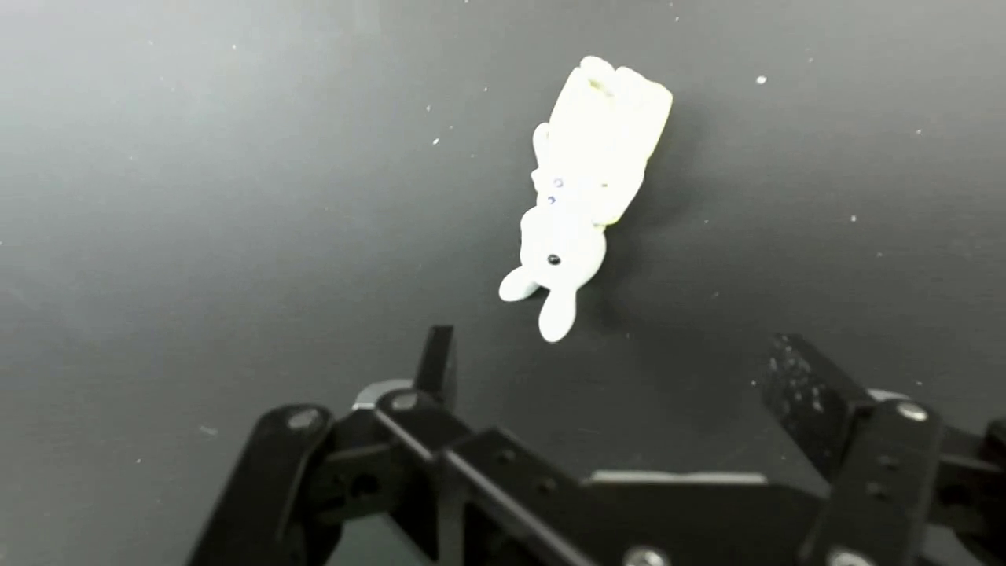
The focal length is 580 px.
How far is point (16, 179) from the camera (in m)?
0.267
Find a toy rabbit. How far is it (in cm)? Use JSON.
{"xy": [595, 140], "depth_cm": 19.4}
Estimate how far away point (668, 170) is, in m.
0.214
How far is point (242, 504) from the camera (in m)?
0.086
